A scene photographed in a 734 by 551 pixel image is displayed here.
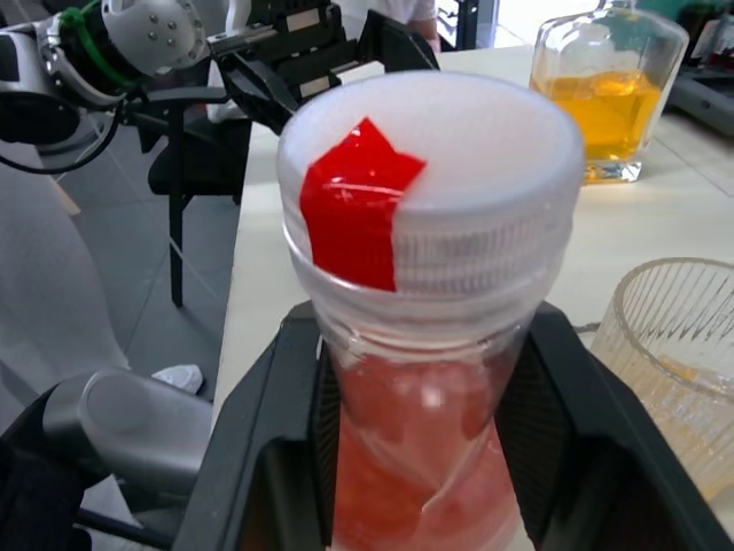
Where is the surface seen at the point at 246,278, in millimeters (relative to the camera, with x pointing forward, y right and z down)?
(309, -83, 6)

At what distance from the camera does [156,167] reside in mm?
1089

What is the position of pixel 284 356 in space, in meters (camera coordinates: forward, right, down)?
(0.065, -0.012, 0.013)

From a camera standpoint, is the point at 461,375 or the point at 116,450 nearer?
the point at 461,375

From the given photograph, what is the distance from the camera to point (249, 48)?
0.699ft

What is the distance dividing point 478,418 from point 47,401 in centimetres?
43.3

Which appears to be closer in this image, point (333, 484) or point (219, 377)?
point (333, 484)

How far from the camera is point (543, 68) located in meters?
0.343

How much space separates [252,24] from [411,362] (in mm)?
221

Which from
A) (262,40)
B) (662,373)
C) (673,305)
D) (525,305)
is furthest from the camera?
(262,40)

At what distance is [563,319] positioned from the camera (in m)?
0.070

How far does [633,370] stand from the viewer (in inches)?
6.20

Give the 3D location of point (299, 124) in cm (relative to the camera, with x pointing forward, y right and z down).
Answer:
(6.3, -1.0, -2.0)

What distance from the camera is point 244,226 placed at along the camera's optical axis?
35.0 cm

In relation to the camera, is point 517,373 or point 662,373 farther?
point 662,373

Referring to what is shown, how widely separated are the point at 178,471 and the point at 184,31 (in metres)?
0.350

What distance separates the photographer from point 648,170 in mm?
392

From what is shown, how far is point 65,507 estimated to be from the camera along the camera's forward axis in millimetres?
343

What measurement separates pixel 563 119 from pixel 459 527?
8.0cm

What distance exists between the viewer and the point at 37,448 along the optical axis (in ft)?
1.161

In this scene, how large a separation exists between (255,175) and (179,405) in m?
0.227

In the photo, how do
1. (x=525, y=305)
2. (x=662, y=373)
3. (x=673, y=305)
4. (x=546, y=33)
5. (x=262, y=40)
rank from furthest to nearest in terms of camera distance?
(x=546, y=33), (x=262, y=40), (x=673, y=305), (x=662, y=373), (x=525, y=305)

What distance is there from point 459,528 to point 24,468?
38.0 centimetres
